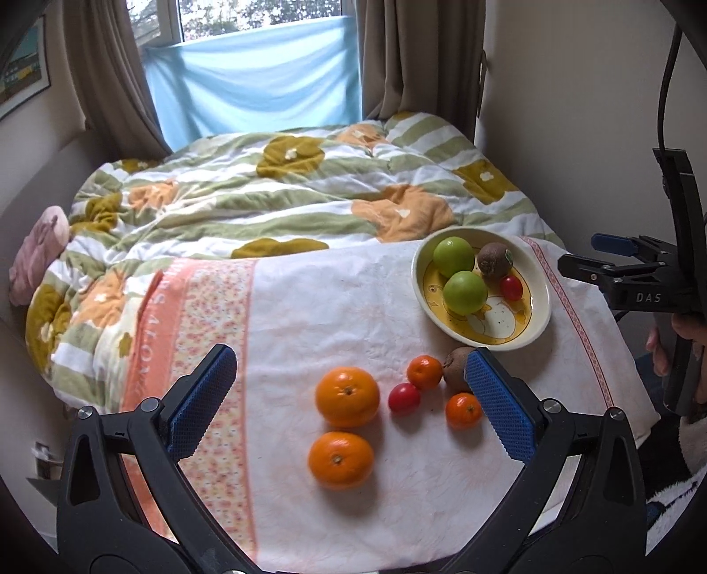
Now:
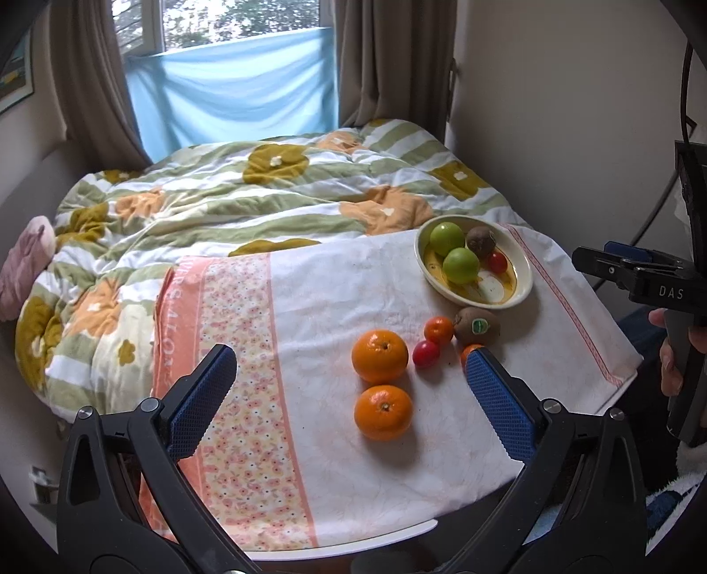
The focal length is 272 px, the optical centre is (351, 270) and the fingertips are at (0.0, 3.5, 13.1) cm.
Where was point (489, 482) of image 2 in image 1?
[448, 546]
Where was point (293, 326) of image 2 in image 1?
[265, 348]
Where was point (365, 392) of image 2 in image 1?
[324, 436]
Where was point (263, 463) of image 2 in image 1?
[217, 484]
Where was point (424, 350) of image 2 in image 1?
[402, 395]
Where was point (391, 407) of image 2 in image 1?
[344, 461]
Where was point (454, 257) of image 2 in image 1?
[457, 283]
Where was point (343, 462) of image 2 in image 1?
[295, 499]
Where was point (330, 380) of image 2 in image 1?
[294, 413]
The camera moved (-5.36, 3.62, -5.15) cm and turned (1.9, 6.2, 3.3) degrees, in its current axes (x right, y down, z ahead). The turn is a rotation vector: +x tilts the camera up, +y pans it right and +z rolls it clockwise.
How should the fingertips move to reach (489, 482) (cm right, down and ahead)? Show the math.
In image 1: (448, 546)
Lens distortion: too large to triangulate
Estimated depth ≈ 19.5 cm
Right of the camera ≈ 14.8 cm
Down from the camera ≈ 22.9 cm
From the fingertips = (right, down, depth) − fingertips = (14.8, 22.9, 19.5) − (0.0, 3.5, 13.1) = (14.8, 19.4, 6.4) cm
If I closed now, would that point be between the fingertips? no
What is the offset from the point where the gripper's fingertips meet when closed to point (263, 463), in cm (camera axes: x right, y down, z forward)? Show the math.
In image 1: (217, 484)
Lens distortion: too large to triangulate
Estimated depth ≈ 21.8 cm
Right of the camera ≈ -9.2 cm
Down from the camera ≈ 20.1 cm
From the fingertips = (right, down, depth) − fingertips = (-9.2, 20.1, 21.8) − (0.0, 3.5, 13.1) = (-9.2, 16.6, 8.7) cm
If I closed now, would that point be between the fingertips? no
